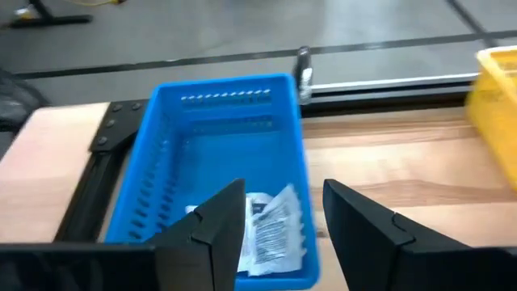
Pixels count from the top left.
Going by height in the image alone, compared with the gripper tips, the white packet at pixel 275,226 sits lower.
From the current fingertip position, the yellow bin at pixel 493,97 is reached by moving 16.5 cm to the right, 2.5 cm up and 10.1 cm forward.
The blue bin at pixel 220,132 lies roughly 14.2 cm from the fingertips.
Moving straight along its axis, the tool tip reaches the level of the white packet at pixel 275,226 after 5.0 cm.
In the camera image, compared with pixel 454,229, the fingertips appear higher.
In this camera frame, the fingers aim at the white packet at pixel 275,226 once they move down.
